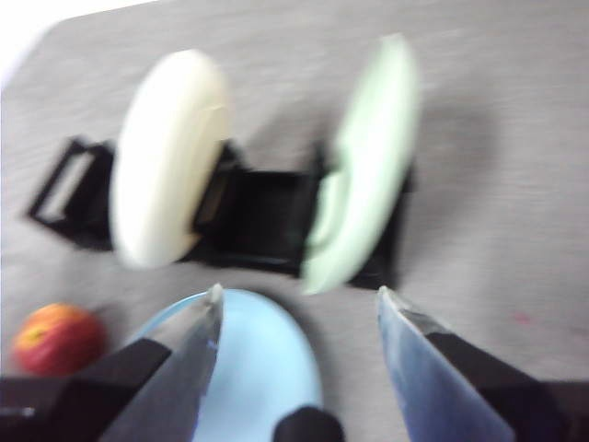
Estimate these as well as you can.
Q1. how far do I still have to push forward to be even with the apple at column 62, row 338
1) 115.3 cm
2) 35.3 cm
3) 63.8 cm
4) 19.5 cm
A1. 4) 19.5 cm

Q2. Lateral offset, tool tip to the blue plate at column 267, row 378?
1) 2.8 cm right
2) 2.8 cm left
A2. 2) 2.8 cm left

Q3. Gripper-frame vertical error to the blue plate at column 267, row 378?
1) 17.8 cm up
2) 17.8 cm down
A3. 2) 17.8 cm down

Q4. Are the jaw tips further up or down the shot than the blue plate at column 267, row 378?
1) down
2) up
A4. 2) up

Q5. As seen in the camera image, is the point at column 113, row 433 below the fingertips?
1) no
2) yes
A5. 2) yes

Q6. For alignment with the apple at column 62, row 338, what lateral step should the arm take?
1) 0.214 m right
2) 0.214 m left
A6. 2) 0.214 m left

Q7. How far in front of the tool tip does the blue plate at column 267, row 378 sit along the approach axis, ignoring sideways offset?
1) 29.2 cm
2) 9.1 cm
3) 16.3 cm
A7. 3) 16.3 cm

